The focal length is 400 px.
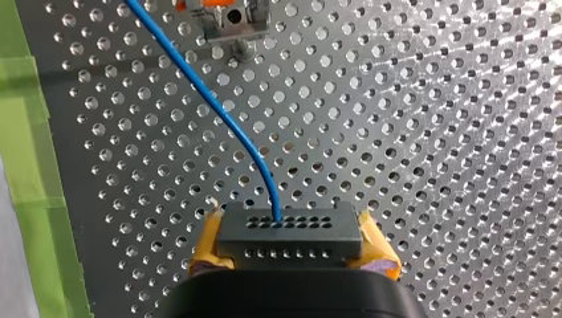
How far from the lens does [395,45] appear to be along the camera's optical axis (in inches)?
12.05

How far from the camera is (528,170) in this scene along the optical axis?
0.332 meters

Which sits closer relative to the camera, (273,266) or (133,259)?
(273,266)

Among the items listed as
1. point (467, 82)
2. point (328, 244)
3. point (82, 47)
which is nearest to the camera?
point (328, 244)

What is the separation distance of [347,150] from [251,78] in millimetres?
95

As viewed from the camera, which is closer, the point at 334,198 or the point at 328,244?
the point at 328,244

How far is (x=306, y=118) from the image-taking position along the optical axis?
31.7 cm

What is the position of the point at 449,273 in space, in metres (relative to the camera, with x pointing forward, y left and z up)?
(0.347, -0.145, -0.089)

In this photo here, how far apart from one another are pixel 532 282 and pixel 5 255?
0.445m

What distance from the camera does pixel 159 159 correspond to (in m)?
0.312

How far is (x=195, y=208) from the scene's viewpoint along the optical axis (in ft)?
1.055

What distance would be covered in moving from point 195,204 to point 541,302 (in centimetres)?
31.9

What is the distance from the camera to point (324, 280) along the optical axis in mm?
80

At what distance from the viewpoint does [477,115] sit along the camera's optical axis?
321mm

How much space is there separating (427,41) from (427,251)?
17.1 cm

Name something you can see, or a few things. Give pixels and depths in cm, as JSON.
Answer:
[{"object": "perforated table", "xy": [430, 133], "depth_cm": 32.3}]

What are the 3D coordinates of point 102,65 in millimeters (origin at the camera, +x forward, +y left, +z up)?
(296, 133, 77)

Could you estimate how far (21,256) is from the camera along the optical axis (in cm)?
32.2
